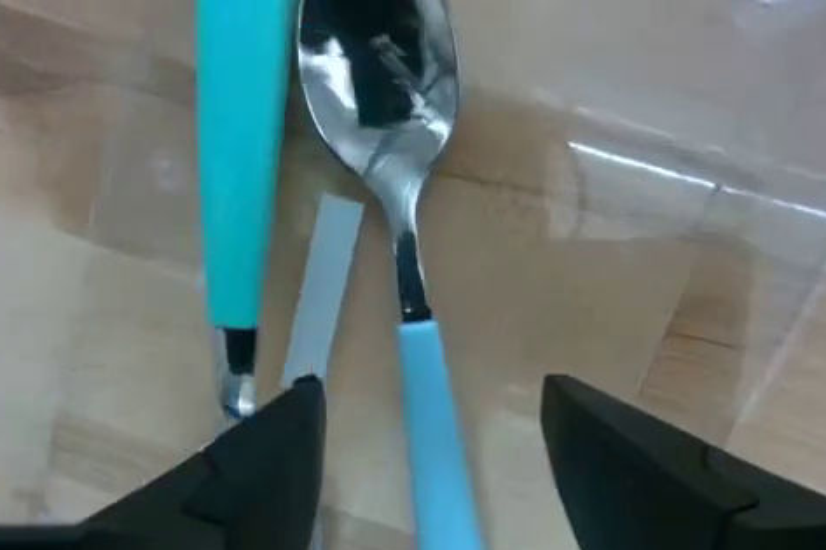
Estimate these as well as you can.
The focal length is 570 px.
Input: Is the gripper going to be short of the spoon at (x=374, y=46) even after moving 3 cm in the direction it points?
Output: No
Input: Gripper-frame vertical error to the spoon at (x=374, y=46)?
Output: Up by 6.5 cm
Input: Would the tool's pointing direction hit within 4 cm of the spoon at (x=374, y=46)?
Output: No
